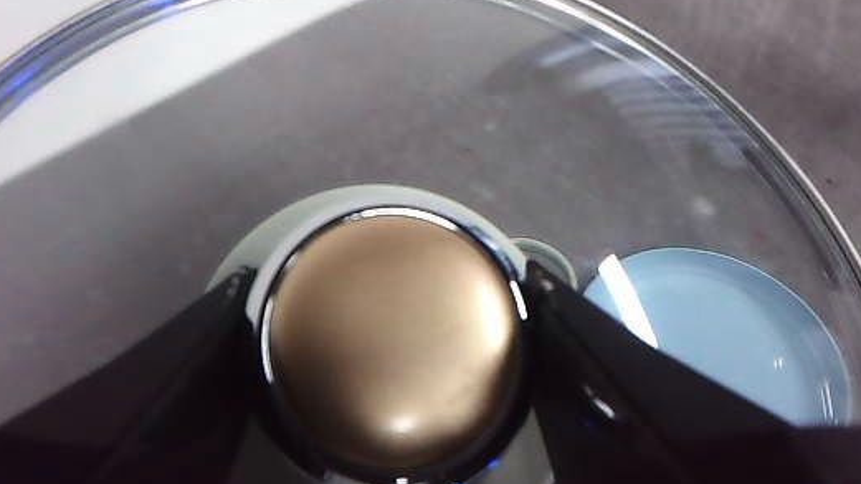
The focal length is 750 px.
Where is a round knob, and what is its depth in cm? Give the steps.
Pixel: (394, 317)
Endpoints: (394, 213), (394, 476)
Apparent size = 476 - 213 = 263 px
Real size ~ 3.5 cm
Depth = focal length * real size / apparent size = 750 * 3.5 / 263 = 10.0 cm
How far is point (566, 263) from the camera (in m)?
0.53
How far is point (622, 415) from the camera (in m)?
0.09
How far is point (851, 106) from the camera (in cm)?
75.2
